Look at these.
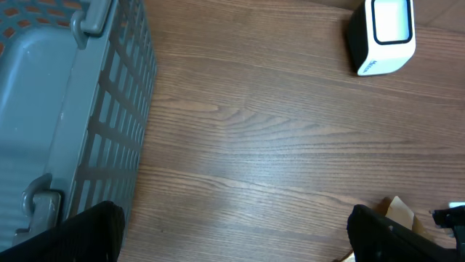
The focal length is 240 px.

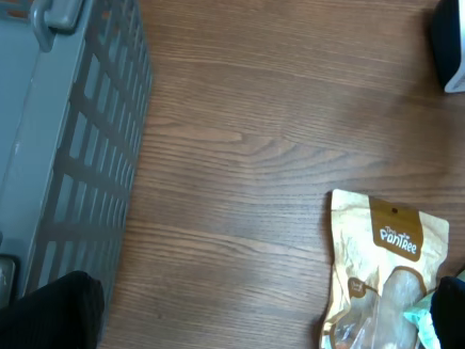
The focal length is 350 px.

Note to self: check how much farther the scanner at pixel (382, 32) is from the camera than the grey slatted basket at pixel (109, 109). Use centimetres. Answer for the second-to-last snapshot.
Approx. 18.8 cm
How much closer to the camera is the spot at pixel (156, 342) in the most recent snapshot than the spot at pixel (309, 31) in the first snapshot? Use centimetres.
9.2 cm
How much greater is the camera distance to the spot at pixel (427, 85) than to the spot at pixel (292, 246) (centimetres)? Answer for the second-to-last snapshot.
Approx. 8.2 cm
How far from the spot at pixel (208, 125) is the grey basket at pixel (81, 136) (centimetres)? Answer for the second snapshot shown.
Approx. 22.3 cm
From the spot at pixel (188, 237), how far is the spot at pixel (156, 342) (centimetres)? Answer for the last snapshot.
Approx. 11.4 cm
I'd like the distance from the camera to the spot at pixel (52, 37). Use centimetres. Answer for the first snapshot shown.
Approx. 39.3 cm
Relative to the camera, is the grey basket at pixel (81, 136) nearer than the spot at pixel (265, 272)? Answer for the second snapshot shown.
Yes
